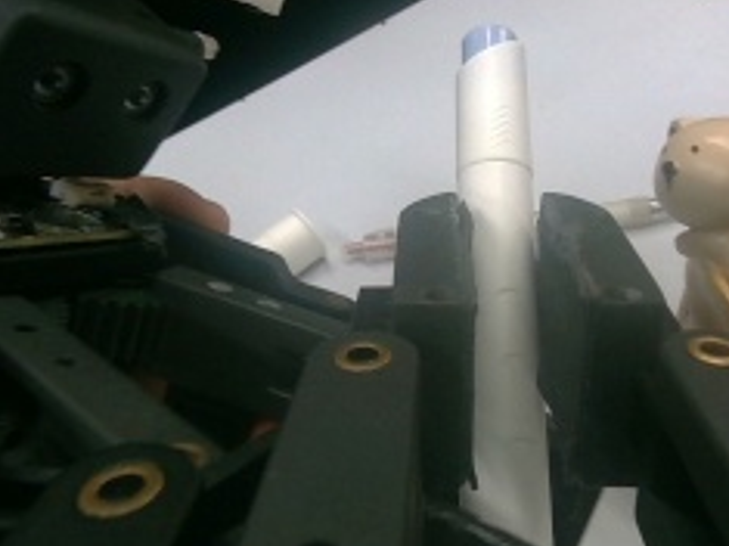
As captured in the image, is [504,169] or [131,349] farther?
[131,349]

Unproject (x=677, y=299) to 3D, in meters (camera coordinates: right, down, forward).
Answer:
(0.112, 0.010, 0.230)

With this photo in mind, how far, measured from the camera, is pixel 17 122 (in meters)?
0.126

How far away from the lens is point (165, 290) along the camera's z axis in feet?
0.438

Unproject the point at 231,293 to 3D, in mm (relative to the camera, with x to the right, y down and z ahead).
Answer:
(-25, 4, 135)

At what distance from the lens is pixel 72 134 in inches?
5.40

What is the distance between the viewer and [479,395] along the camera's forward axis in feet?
0.293

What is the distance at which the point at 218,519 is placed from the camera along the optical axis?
0.210ft

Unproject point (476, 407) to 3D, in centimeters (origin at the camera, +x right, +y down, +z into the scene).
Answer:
(1.5, 1.8, 8.9)

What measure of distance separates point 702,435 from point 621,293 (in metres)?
0.019

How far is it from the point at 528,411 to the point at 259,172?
32.8cm

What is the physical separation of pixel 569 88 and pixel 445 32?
0.138m

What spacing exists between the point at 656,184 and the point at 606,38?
286mm

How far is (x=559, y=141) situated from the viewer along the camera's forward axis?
327mm

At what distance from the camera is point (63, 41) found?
12.3 cm

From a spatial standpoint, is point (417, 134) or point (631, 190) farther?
point (417, 134)

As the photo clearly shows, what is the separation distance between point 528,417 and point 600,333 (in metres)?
0.020

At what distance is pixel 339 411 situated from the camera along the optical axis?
2.42 inches

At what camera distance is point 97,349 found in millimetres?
130

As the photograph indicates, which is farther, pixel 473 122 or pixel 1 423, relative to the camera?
pixel 473 122

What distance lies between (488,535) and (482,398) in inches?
0.76

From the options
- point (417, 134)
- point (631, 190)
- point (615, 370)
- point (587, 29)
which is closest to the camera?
point (615, 370)

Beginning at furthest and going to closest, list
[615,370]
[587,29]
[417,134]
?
[587,29], [417,134], [615,370]
